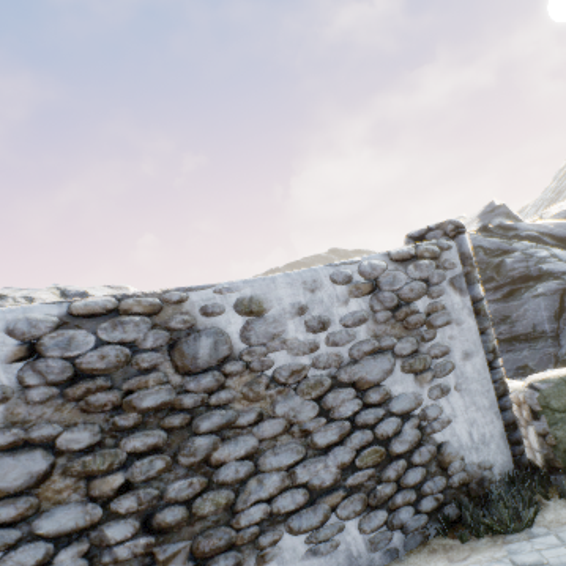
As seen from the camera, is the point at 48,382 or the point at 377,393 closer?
the point at 48,382

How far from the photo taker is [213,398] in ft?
13.8

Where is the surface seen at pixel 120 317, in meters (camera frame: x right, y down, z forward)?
(-1.29, 0.30, 4.04)

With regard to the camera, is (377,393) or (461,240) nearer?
(377,393)

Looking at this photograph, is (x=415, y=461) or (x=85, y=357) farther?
(x=415, y=461)

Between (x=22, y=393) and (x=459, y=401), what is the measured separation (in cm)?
423

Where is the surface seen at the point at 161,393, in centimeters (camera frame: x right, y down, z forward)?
(-98, 91, 402)

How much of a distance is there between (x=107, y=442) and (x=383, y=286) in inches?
121

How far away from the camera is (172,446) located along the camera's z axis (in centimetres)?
395

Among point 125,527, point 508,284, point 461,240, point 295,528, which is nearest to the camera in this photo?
point 125,527

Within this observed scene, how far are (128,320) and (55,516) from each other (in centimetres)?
152

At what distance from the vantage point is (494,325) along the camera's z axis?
564 inches

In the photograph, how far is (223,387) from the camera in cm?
426

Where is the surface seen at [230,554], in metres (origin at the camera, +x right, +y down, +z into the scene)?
(-0.42, 2.23, 3.93)

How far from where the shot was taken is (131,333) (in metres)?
4.05

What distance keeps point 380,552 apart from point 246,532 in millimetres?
1406

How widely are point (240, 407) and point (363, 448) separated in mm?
1331

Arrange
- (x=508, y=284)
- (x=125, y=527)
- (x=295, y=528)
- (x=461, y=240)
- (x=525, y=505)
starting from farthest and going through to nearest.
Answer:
(x=508, y=284) → (x=461, y=240) → (x=525, y=505) → (x=295, y=528) → (x=125, y=527)

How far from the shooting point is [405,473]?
4.87m

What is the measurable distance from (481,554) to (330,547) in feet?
4.46

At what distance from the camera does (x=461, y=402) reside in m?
5.39

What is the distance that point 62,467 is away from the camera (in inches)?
141

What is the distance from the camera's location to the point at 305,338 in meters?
4.73
